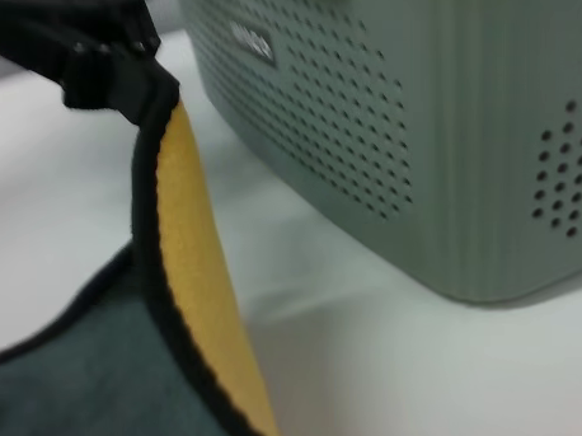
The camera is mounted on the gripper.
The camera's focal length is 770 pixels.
[INFO] the spot at pixel (x=393, y=135) depth value: 336 millimetres
[INFO] camera range to the spot at pixel (x=541, y=373): 333 millimetres
[INFO] the spot at pixel (x=36, y=201) distance from lens: 494 millimetres
[INFO] estimated depth of the spot at pixel (x=268, y=60): 411 millimetres
[INFO] measured distance the spot at pixel (x=268, y=60) to the spot at pixel (x=165, y=8): 301 millimetres
[INFO] the spot at pixel (x=85, y=224) z distance from camera: 466 millimetres
